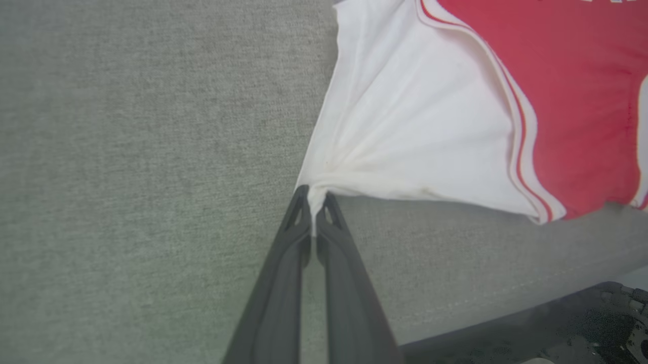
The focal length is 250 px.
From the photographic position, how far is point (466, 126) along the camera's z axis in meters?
0.129

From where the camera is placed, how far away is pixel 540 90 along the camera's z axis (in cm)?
14.4

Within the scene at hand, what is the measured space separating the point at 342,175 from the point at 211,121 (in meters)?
0.067

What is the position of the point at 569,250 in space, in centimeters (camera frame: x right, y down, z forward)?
(14.1, 4.4, 13.4)

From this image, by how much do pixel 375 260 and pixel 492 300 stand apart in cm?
6.7

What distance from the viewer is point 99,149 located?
0.110m

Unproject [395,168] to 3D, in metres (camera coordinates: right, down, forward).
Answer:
(0.036, -0.003, 0.122)

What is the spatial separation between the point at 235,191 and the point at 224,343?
0.065 metres

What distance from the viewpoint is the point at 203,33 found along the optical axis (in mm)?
127

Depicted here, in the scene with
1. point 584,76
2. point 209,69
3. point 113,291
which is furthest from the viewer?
point 584,76

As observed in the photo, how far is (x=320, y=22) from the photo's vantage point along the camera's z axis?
135 mm

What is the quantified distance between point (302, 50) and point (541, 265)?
0.175m

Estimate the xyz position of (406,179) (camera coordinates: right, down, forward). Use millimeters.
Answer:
(41, 3, 122)

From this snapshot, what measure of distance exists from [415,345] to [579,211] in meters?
0.119

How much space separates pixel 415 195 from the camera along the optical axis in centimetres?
12.3

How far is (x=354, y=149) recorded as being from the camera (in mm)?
119

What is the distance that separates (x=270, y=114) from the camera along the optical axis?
0.121m

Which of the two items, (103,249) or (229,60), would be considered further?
(229,60)

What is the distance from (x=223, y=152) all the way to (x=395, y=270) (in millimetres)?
100

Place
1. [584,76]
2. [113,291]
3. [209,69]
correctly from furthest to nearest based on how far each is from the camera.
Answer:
[584,76] → [209,69] → [113,291]

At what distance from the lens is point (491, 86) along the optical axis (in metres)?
0.137
